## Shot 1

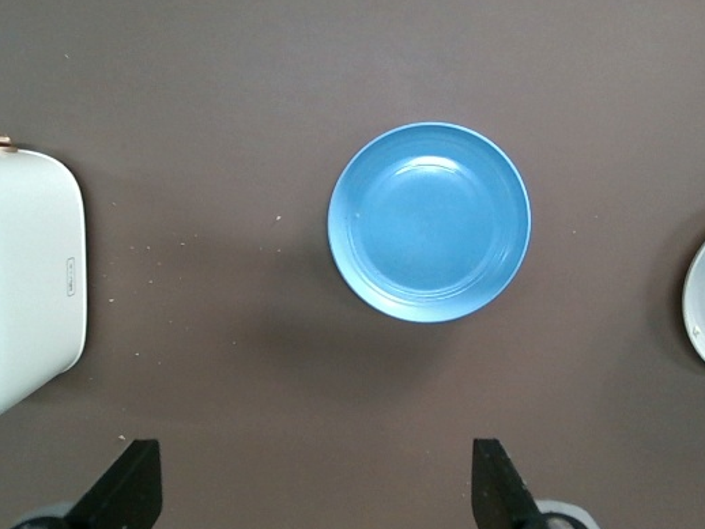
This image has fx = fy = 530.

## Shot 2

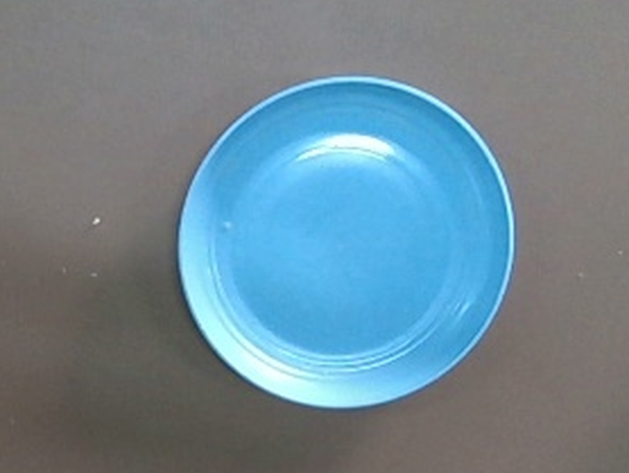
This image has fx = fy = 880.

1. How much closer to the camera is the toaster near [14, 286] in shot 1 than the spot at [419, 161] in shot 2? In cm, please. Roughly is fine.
13 cm.
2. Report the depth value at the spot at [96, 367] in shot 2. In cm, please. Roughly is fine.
~55 cm.
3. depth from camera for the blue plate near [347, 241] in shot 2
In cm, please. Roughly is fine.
~55 cm.
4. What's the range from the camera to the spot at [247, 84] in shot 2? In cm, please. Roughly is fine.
~54 cm.
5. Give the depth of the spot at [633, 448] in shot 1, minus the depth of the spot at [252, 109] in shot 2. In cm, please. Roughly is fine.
8 cm.
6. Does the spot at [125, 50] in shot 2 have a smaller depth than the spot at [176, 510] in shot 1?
Yes.
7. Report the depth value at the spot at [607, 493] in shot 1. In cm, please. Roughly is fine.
~60 cm.
